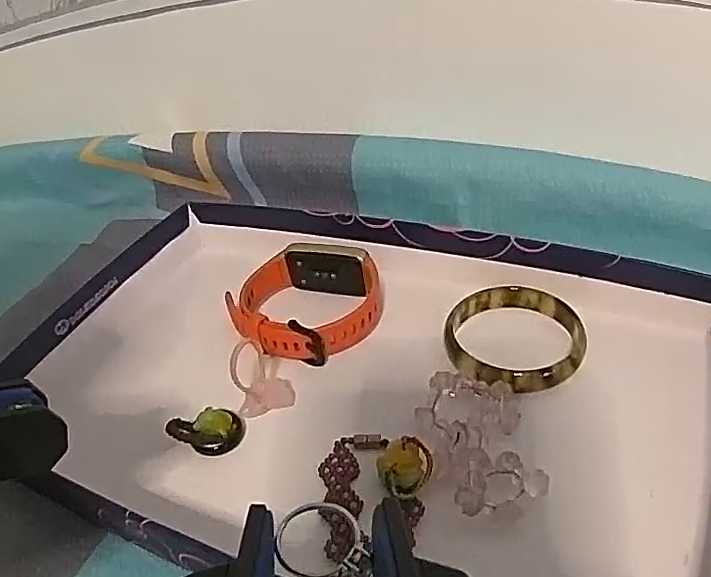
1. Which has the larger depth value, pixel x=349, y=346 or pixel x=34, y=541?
Pixel x=349, y=346.
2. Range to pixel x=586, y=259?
10.4 in.
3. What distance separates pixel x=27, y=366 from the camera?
10.1 in.
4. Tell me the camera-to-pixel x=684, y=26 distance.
10.2 in.
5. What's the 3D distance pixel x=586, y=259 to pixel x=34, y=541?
10.3 in.
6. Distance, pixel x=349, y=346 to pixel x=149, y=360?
3.8 in.
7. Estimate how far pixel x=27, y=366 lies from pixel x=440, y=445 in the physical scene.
7.5 in.
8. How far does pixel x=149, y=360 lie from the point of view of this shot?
11.0 in.
